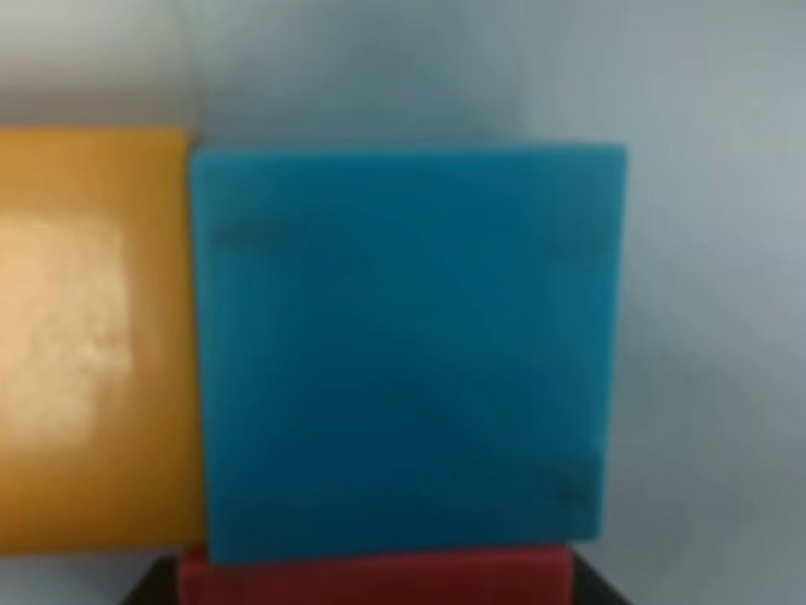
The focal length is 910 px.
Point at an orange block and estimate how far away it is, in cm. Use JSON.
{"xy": [17, 354], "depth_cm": 9.4}
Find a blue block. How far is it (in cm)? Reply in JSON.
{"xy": [405, 307], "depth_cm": 9.0}
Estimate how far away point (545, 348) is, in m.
0.09
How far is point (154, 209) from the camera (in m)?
0.09
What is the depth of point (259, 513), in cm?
9.8
